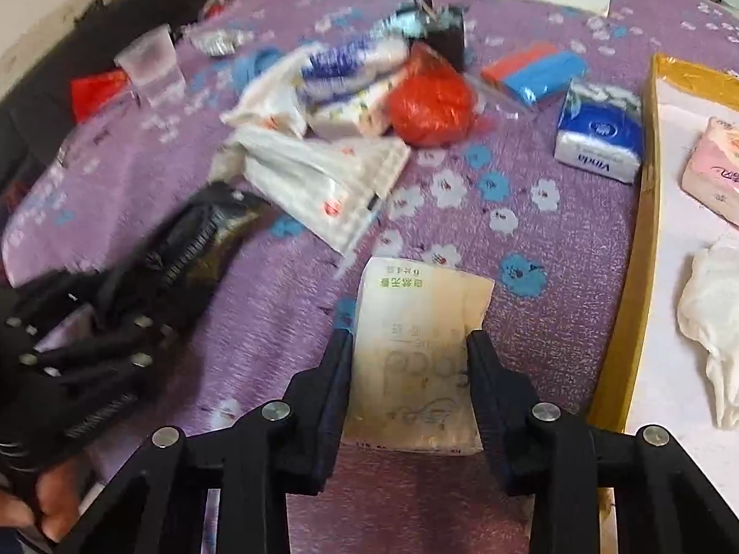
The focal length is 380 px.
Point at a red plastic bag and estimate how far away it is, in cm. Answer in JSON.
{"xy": [433, 104], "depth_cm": 21.5}
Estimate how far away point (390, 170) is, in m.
0.21
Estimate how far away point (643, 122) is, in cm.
19.5
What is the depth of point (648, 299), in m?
0.12
